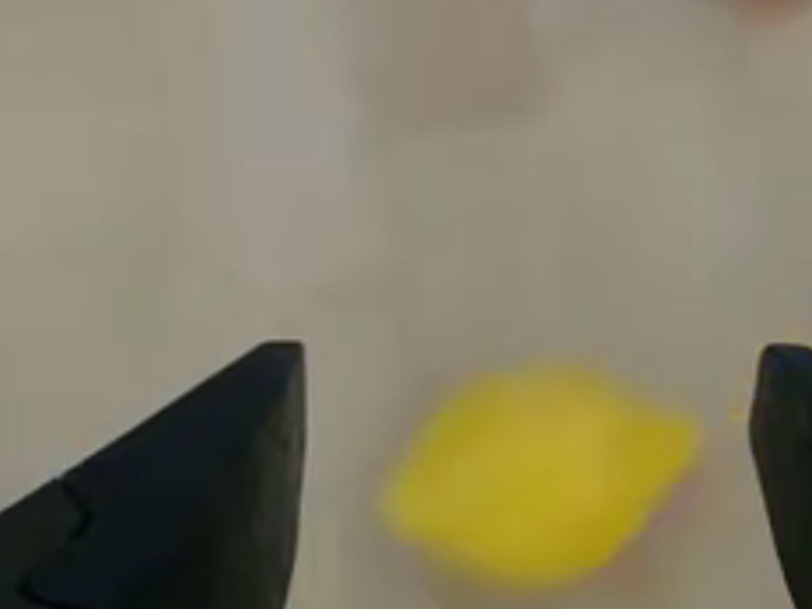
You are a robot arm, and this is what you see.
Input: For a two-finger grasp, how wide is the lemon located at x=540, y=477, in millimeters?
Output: That'd be about 45 mm.
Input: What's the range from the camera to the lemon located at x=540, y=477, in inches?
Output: Somewhere near 8.4 in.
